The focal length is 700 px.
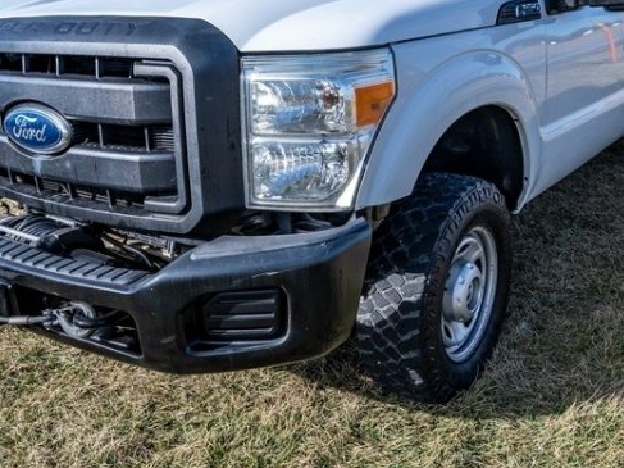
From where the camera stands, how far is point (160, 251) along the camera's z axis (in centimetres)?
237

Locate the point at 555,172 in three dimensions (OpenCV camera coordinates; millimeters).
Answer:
(1179, -299, 3315)

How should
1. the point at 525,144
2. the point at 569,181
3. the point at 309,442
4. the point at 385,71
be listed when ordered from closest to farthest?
the point at 385,71 → the point at 309,442 → the point at 525,144 → the point at 569,181

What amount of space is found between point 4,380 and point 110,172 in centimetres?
119

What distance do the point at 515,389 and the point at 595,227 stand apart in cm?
191

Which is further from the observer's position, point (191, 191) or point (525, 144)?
point (525, 144)

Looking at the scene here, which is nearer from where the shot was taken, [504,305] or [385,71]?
[385,71]

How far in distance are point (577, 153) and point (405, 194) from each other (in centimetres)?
179

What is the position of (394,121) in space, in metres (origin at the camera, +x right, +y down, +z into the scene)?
(0.25, -0.34, 2.09)

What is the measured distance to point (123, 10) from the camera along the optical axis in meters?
2.19

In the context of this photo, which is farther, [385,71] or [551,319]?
[551,319]

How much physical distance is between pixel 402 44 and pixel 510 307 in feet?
5.21

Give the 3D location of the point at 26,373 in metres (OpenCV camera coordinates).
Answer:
(-1.13, 0.55, 2.89)

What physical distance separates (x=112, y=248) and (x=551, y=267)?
226cm

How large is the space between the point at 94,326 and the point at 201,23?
37.3 inches

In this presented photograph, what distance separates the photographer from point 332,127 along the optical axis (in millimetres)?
1990

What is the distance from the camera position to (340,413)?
8.34 ft

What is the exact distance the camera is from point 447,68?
2296 mm

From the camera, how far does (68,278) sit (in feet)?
6.80

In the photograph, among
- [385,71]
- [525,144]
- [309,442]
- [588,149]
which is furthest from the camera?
[588,149]

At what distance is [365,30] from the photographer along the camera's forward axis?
1987mm

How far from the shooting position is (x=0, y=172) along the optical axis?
8.87 ft

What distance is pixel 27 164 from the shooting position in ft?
7.82
